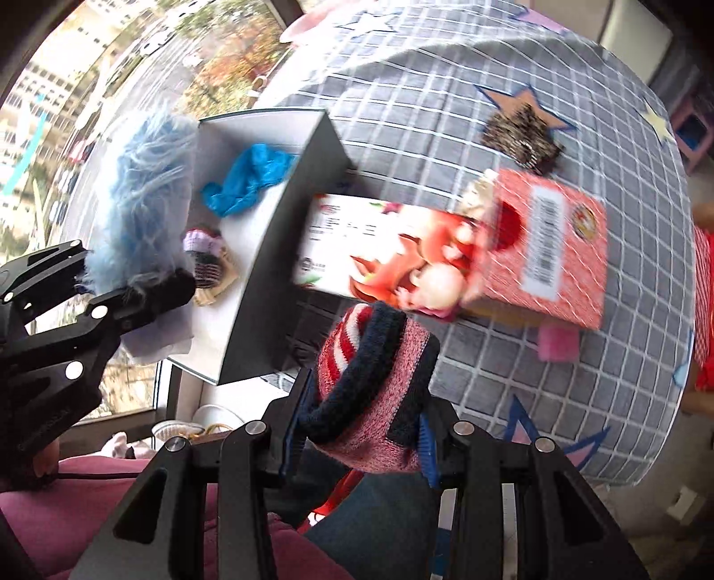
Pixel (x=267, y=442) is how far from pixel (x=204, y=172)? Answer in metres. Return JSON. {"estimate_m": 0.381}
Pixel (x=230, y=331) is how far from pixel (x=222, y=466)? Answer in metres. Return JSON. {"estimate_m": 0.165}
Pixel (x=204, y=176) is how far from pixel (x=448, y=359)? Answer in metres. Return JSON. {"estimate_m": 0.391}
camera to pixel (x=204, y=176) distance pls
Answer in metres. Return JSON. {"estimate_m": 0.313}
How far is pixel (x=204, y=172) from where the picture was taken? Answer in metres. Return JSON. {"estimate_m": 0.311}
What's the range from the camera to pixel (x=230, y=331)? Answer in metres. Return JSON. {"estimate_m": 0.207}
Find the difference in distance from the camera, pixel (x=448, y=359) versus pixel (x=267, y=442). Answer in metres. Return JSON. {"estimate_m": 0.184}
